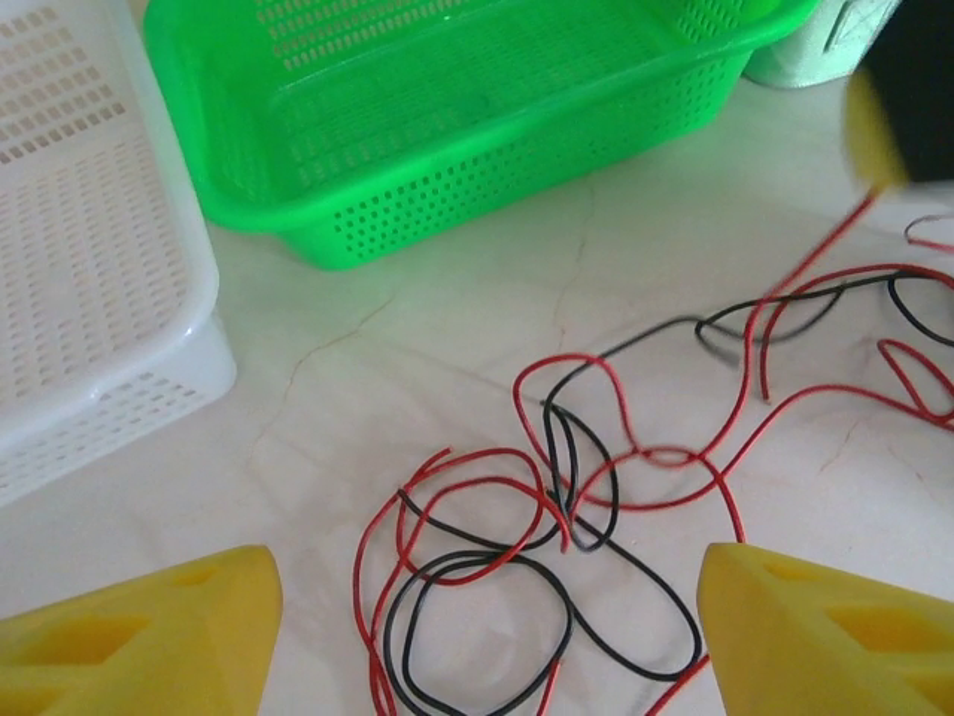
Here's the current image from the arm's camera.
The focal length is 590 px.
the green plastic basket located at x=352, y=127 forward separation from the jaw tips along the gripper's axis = 39.5 cm
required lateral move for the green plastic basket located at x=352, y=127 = left
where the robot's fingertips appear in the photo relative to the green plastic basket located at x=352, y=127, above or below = below
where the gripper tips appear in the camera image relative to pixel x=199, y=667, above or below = above
